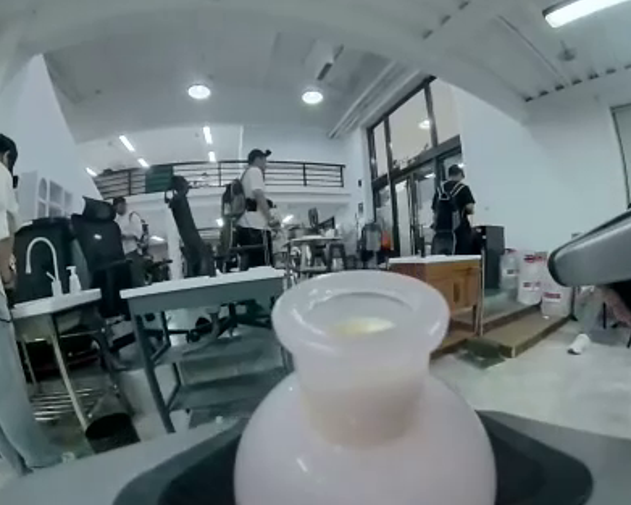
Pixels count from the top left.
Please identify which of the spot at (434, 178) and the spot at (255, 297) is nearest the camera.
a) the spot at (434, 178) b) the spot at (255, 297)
b
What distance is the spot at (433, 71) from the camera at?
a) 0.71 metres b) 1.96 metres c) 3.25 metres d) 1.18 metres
b
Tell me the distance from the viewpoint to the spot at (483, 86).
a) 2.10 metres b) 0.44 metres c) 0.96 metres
a
